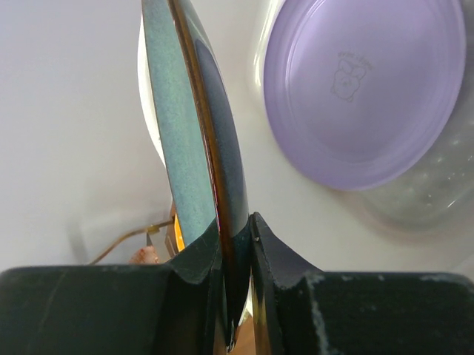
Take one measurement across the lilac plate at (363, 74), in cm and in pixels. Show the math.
Actual span ≈ 18.3 cm
Edge pixels: (264, 95), (457, 95)
Apparent span = 457 - 264 = 193 px
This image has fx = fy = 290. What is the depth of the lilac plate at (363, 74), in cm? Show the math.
Depth = focal length × actual span / apparent span = 290 × 18.3 / 193 = 27.5 cm
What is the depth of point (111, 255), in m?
0.873
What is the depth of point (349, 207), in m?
0.300
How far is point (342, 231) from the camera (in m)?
0.310
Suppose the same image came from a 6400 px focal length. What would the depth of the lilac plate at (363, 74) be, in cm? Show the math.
Depth = focal length × actual span / apparent span = 6400 × 18.3 / 193 = 606.8 cm
